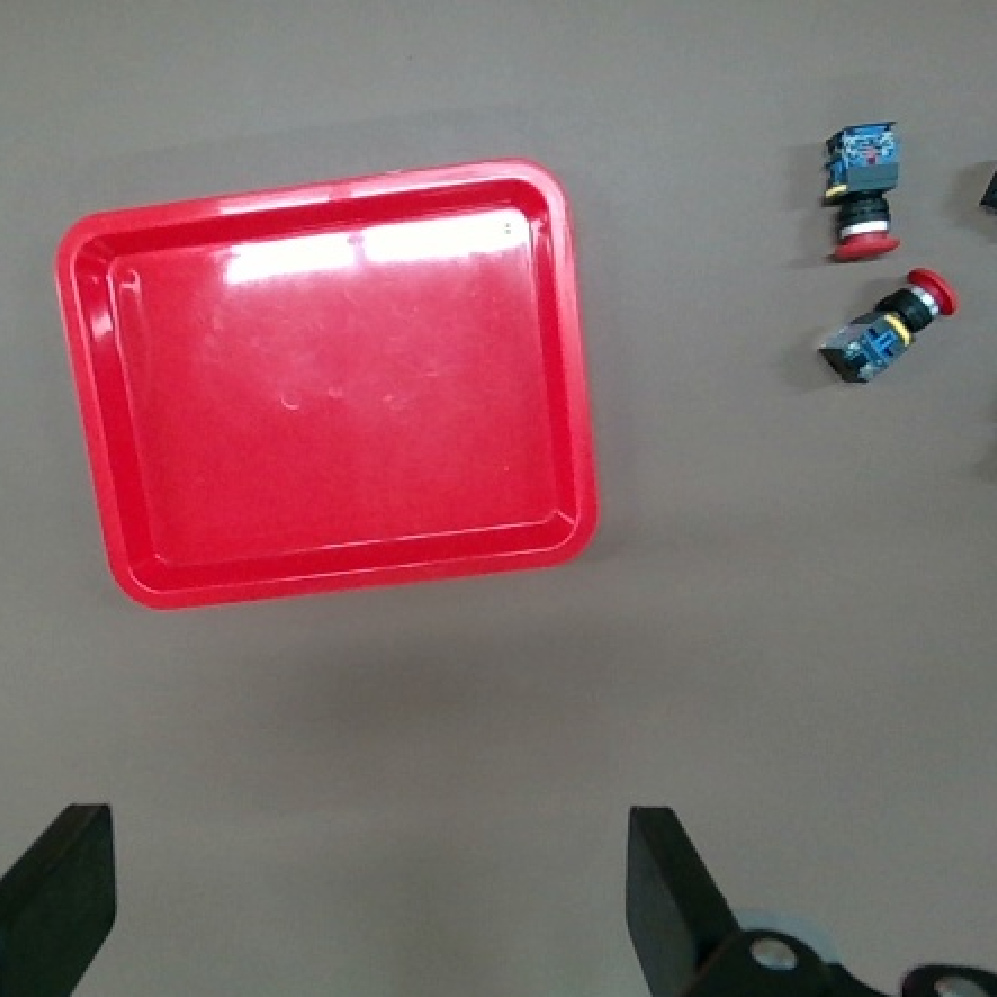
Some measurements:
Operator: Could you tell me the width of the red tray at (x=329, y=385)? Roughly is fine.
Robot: 33 cm
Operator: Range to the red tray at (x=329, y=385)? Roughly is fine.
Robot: 61 cm
